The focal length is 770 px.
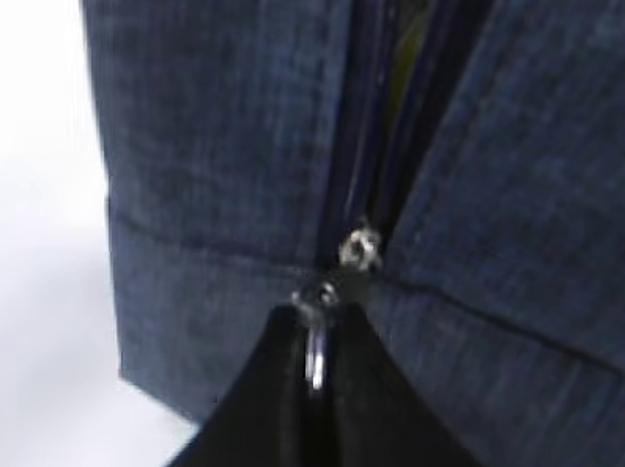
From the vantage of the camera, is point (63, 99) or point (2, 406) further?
point (63, 99)

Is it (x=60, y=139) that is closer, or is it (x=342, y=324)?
(x=342, y=324)

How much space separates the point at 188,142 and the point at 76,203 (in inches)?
5.87

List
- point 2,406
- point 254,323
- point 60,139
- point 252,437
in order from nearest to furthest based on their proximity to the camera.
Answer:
1. point 252,437
2. point 254,323
3. point 2,406
4. point 60,139

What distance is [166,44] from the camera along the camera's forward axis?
0.12 m

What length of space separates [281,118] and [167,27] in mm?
22

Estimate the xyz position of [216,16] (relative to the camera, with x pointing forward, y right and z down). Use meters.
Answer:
(0.110, -0.014, -0.031)

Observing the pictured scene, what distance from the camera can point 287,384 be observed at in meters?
0.09

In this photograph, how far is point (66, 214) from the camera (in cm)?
26.1

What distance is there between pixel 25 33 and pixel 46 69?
3.1 cm

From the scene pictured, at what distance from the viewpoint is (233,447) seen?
81 millimetres

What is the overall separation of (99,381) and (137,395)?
0.01 m

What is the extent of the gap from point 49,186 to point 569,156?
0.696 feet

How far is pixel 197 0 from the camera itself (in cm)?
10.9

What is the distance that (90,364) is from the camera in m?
0.22

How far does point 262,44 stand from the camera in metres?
0.11

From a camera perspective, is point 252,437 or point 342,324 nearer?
point 252,437

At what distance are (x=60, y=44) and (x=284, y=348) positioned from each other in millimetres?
266

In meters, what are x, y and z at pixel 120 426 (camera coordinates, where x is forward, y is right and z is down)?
(0.209, -0.051, 0.051)

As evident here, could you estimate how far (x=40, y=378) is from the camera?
22.1cm

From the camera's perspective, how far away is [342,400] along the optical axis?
0.299ft

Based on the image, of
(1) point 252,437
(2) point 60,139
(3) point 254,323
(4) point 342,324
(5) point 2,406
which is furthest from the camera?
(2) point 60,139

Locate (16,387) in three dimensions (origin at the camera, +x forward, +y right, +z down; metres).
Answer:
(0.220, -0.082, 0.043)
